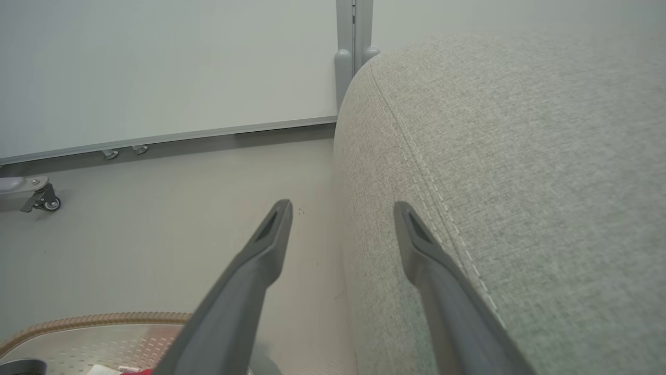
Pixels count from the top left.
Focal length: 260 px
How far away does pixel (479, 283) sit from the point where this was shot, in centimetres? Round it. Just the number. 10
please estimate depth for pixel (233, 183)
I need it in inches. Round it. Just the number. 24
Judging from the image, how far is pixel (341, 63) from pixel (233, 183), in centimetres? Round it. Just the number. 38
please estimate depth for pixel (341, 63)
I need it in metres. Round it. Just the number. 0.57
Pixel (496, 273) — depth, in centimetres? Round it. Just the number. 10
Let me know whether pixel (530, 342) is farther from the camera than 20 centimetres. no
